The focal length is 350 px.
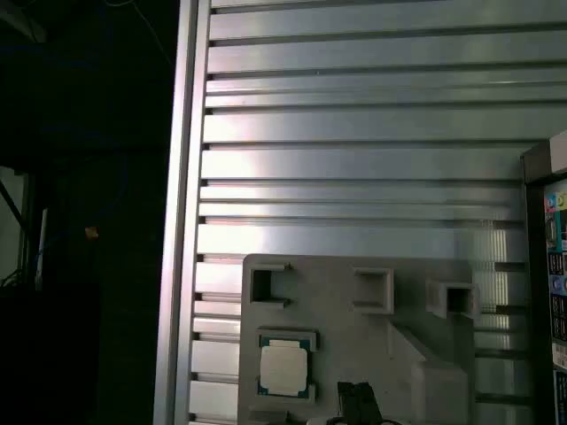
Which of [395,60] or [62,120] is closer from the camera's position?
[395,60]

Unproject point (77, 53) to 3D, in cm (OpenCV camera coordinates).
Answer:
(-80.4, -63.6, 134.3)

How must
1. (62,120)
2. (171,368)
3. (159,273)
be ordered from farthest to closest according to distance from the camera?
(62,120) > (159,273) > (171,368)

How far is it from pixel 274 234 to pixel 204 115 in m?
0.149

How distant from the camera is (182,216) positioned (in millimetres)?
367

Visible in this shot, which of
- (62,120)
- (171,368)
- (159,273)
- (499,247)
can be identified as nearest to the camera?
(499,247)

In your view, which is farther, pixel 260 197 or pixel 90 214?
pixel 90 214

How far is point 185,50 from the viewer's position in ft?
1.245

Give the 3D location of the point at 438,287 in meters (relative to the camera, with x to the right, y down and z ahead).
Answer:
(0.129, 0.059, 0.292)

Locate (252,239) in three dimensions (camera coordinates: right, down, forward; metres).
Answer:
(-0.033, 0.022, 0.356)

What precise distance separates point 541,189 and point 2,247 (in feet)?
4.572

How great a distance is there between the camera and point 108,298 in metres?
1.217

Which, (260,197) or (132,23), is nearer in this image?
(260,197)

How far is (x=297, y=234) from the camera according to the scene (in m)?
0.351

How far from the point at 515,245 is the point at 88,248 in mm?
1300

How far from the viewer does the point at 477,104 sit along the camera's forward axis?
1.130 feet

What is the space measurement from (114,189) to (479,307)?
4.118 feet

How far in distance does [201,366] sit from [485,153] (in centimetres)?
35.0

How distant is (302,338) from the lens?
0.326 meters

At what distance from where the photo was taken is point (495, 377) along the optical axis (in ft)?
1.043

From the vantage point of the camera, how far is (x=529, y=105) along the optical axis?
0.337 metres

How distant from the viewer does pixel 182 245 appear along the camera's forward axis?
0.364 m

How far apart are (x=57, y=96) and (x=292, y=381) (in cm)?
147.5
